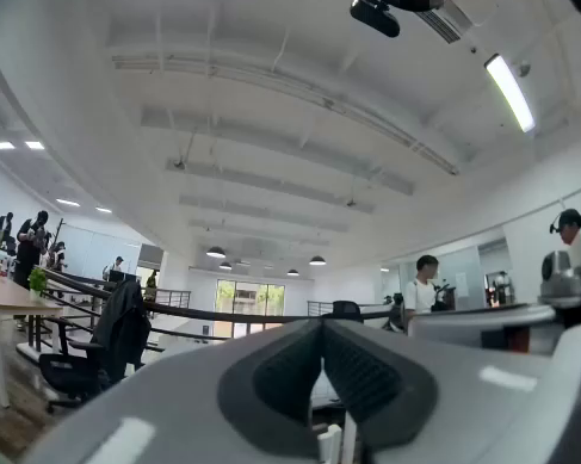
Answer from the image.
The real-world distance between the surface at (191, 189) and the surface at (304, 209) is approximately 2.88 m.
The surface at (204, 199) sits 4.46 m from the camera.
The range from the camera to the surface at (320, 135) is 2.62 m.
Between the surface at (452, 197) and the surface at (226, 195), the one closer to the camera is the surface at (452, 197).
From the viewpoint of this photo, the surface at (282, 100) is 2.09 m away.
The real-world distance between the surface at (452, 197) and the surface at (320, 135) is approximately 2.79 m.
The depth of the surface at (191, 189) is 4.12 m.
